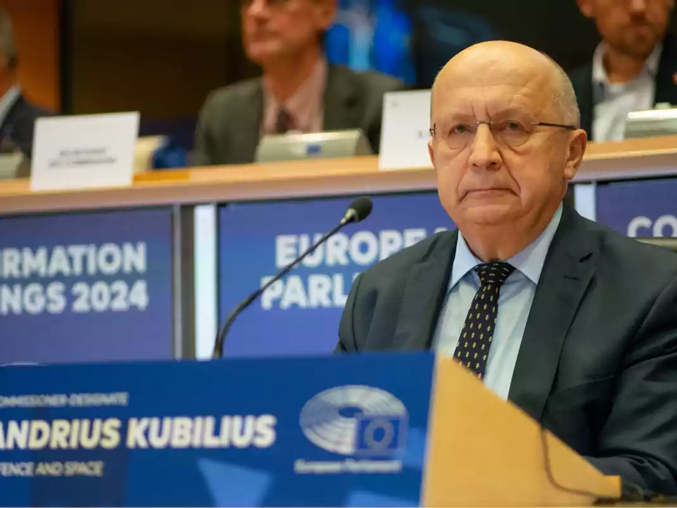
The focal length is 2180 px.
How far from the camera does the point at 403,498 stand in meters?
2.20

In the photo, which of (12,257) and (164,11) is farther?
(164,11)

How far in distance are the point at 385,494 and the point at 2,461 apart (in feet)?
2.06

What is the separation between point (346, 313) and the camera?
443 centimetres

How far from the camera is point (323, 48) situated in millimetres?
10562

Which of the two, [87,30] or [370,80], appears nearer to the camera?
[370,80]

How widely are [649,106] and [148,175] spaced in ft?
7.07

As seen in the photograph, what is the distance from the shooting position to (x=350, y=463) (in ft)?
7.57

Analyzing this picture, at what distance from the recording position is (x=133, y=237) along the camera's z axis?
22.0 feet

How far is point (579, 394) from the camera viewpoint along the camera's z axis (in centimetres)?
361

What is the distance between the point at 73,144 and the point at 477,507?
15.8 feet

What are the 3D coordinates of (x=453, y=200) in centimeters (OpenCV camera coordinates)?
(22, -10, 411)

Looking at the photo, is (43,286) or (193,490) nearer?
(193,490)

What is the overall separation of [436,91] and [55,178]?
2916 millimetres

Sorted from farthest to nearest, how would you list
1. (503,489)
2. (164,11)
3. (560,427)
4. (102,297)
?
(164,11) > (102,297) > (560,427) > (503,489)

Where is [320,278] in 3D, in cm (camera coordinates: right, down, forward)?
(-5, 7, 631)

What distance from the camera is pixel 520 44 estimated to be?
13.2 ft

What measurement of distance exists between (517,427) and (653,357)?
4.26 ft

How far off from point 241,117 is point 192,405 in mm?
6434

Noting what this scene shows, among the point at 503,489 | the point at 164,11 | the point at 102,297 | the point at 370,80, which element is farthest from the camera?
the point at 164,11

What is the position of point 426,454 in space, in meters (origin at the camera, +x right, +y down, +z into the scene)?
(0.09, 0.20, 2.21)

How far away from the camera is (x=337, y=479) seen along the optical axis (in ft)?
7.55

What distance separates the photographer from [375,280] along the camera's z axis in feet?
14.5
